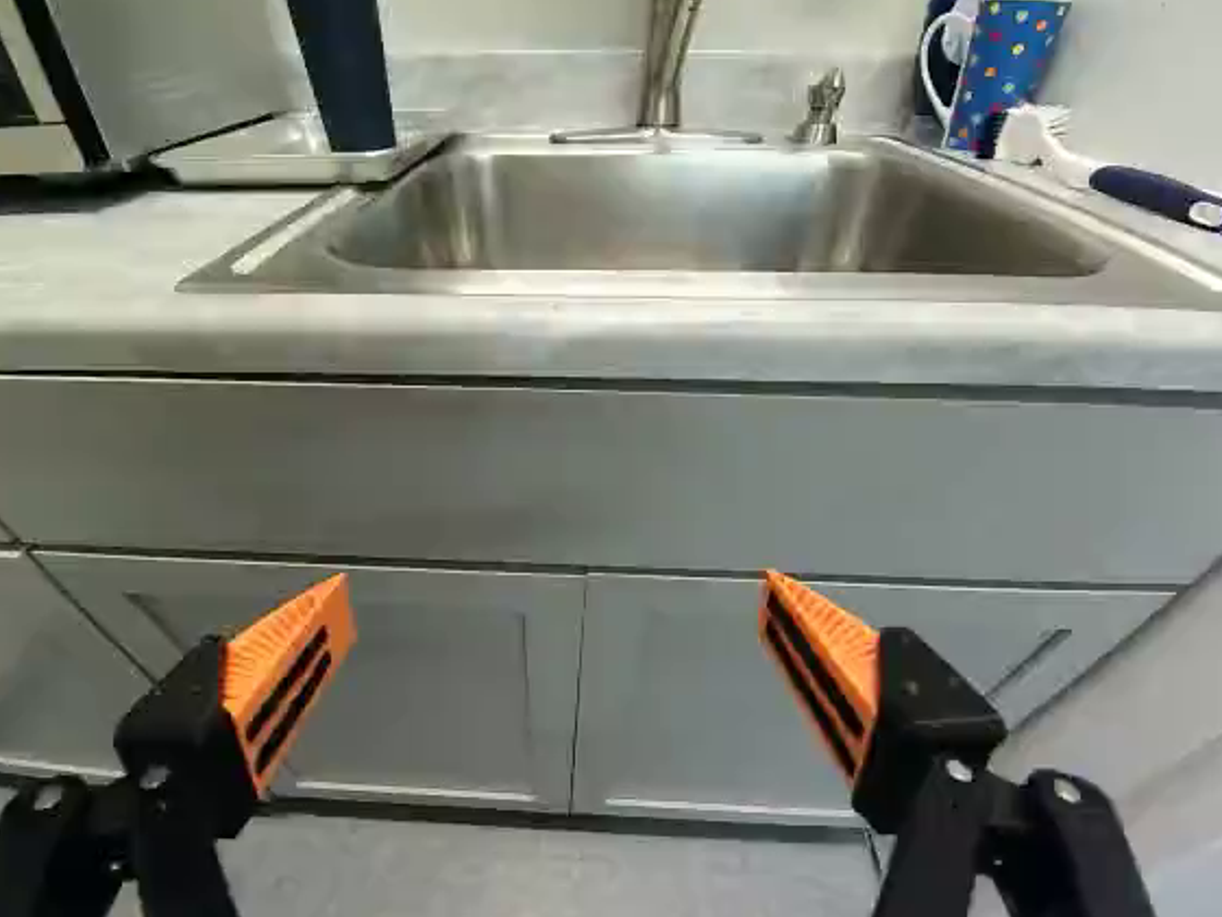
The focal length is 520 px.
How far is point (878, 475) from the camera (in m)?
0.32
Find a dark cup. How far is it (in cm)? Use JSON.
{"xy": [338, 57], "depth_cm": 47.7}
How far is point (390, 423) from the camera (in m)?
0.31
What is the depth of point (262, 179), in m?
0.47
